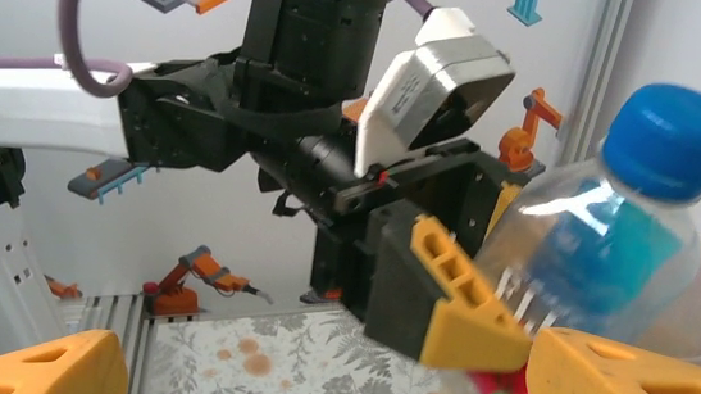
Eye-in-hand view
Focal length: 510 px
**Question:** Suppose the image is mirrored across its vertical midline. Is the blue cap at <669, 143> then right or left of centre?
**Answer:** left

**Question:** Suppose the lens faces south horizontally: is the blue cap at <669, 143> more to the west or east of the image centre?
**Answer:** west

